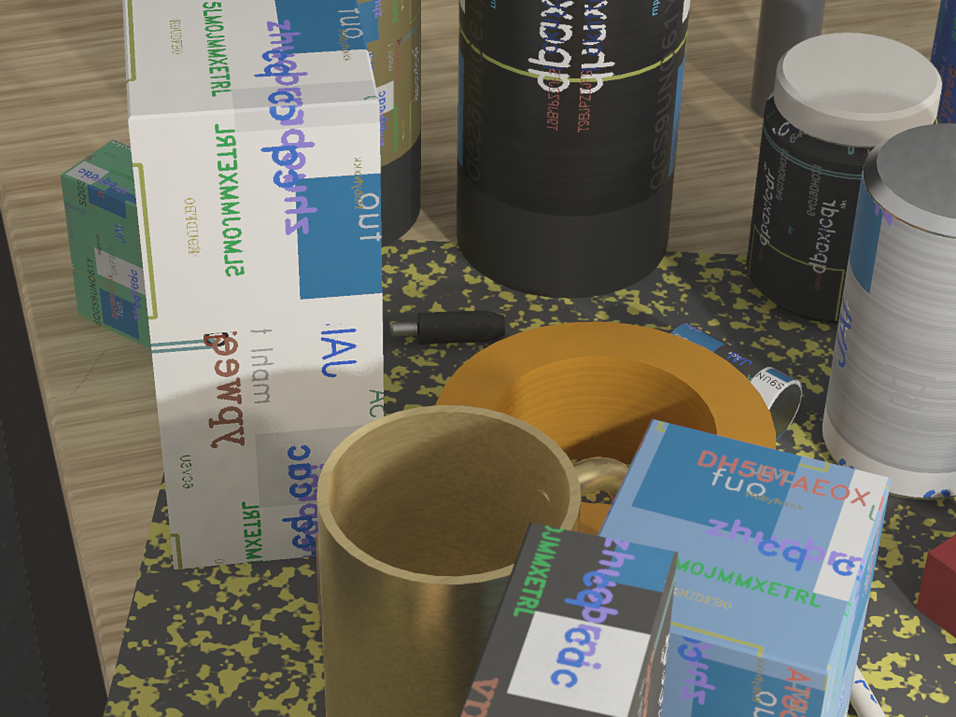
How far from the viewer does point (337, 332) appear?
0.671 meters

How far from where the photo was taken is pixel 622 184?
2.687 feet

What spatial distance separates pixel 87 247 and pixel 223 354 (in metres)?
0.158

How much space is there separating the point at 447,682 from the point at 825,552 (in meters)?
0.115

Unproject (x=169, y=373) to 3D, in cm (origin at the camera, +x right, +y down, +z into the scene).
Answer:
(-9.8, 0.5, 67.1)

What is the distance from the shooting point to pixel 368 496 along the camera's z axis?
2.054ft

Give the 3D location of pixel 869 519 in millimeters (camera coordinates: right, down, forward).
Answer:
(102, 42, 550)

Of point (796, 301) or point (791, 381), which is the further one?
point (796, 301)

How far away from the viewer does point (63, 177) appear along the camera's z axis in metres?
0.791

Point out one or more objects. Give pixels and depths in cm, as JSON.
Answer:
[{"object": "box", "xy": [256, 259], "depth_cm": 64.8}, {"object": "plug", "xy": [453, 327], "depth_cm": 81.6}]

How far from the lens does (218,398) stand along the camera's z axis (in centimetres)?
68.0

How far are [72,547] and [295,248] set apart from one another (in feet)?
2.605

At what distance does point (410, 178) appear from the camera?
0.867 meters

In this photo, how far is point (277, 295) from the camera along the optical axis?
0.658 metres

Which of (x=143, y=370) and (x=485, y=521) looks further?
(x=143, y=370)

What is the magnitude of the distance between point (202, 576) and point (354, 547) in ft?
0.535

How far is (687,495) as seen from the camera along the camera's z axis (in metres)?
0.556

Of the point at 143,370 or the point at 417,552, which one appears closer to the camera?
the point at 417,552
